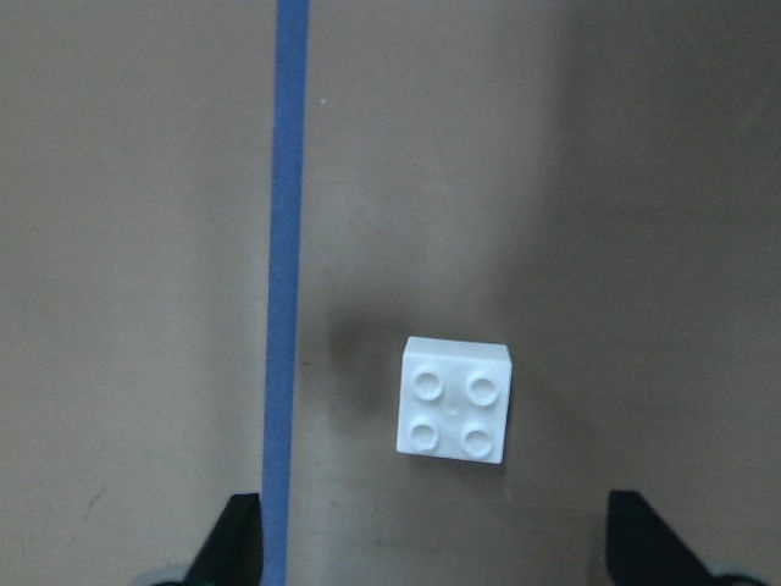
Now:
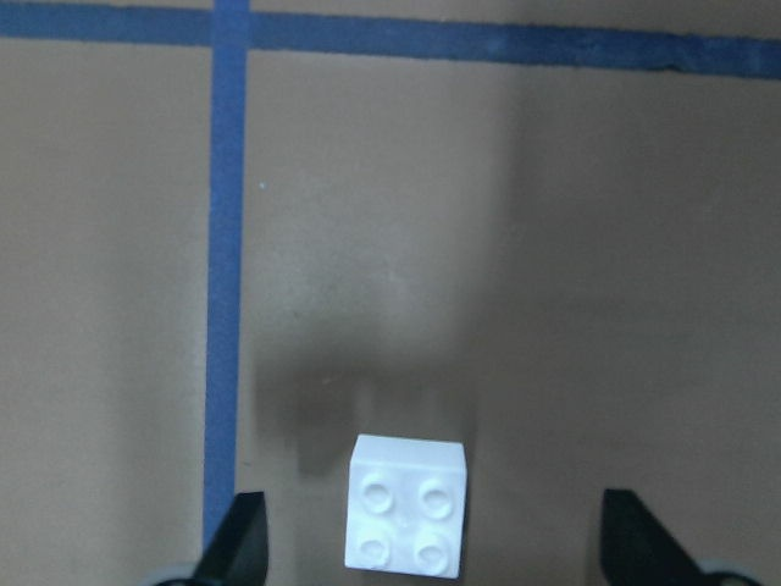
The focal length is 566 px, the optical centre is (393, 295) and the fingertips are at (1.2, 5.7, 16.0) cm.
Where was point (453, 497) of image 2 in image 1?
[499, 387]
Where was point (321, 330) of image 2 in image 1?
[374, 237]
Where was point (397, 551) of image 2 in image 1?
[445, 436]
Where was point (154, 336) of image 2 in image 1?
[222, 245]
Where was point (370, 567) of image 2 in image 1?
[419, 451]
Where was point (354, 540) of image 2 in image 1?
[406, 425]
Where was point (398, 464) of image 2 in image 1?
[448, 357]
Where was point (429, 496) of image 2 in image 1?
[477, 385]
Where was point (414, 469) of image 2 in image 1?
[462, 362]
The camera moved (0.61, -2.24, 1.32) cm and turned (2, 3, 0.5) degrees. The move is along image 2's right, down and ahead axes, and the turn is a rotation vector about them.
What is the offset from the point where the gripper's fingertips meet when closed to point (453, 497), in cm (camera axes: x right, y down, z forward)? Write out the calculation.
Match in image 1: (499, 387)
Lens distortion: small
Corrected for the turn = (499, 387) rotated by (-2, -3, -0.5) degrees = (470, 406)
Disparity in y = 406 - 497 = -91 px
Pixels from centre = 406 - 295 = 111 px
Depth = (focal length · move down - pixels from centre · move ahead) / disparity = (566 · (-2.24) - 111 · 1.32) / (-91) = (-1267.84 - 146.52) / (-91) = -1414.36 / (-91) = 15.5 cm
Right of the camera = (x - centre x) · depth / focal length = (453 - 393) · 15.5 / 566 = 1.6 cm
Down from the camera = (y - centre y) · depth / focal length = (497 - 295) · 15.5 / 566 = 5.5 cm
Offset = (right, down, depth) - fingertips = (1.6, 5.5, 15.5) - (1.2, 5.7, 16.0) = (0.4, -0.2, -0.5) cm
Between the fingers? yes
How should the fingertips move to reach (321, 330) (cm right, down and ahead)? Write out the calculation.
Match in image 1: (374, 237)
Lens distortion: small
Corrected for the turn = (374, 237) rotated by (-2, -3, -0.5) degrees = (344, 257)
Disparity in y = 257 - 330 = -73 px
Pixels from centre = 257 - 295 = -38 px
Depth = (focal length · move down - pixels from centre · move ahead) / disparity = (566 · (-2.24) - (-38) · 1.32) / (-73) = (-1267.84 - (-50.16)) / (-73) = -1217.68 / (-73) = 16.7 cm
Right of the camera = (x - centre x) · depth / focal length = (321 - 393) · 16.7 / 566 = -2.1 cm
Down from the camera = (y - centre y) · depth / focal length = (330 - 295) · 16.7 / 566 = 1.0 cm
Offset = (right, down, depth) - fingertips = (-2.1, 1.0, 16.7) - (1.2, 5.7, 16.0) = (-3.3, -4.7, 0.7) cm
Between the fingers? no
